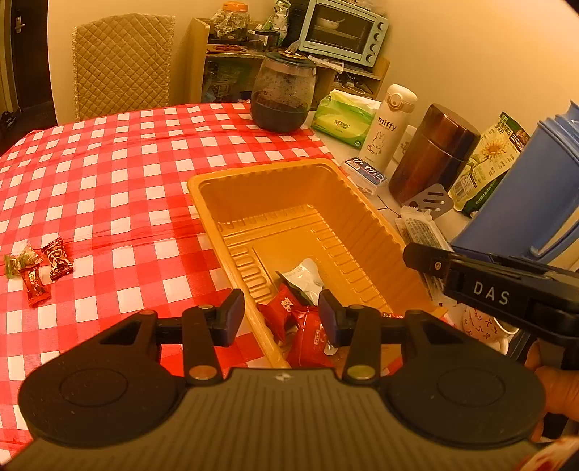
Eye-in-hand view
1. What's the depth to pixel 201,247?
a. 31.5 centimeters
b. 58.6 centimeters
a.
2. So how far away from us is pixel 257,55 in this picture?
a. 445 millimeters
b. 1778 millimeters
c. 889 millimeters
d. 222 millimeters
c.
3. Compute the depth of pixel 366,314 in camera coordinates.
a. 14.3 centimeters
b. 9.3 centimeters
b.
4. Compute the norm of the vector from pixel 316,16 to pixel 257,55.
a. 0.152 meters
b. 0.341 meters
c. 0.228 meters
b.
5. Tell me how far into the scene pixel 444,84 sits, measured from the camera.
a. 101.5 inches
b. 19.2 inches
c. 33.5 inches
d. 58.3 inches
c.
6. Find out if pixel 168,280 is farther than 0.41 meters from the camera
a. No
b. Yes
a.
